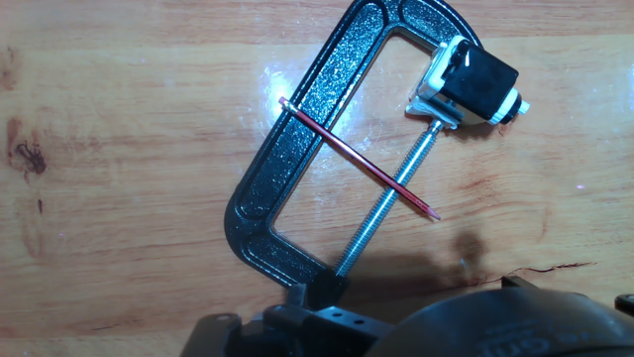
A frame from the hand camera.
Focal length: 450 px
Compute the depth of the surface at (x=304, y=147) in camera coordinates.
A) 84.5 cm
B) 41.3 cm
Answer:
B) 41.3 cm
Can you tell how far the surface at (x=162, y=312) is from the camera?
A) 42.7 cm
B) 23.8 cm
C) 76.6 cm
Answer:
A) 42.7 cm
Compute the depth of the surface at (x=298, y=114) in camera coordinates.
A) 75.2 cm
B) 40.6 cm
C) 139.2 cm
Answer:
B) 40.6 cm
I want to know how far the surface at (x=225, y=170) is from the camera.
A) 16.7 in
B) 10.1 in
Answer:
A) 16.7 in
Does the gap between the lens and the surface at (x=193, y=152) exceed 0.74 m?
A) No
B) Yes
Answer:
A) No
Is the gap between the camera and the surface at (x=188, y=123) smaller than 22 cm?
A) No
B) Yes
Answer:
A) No
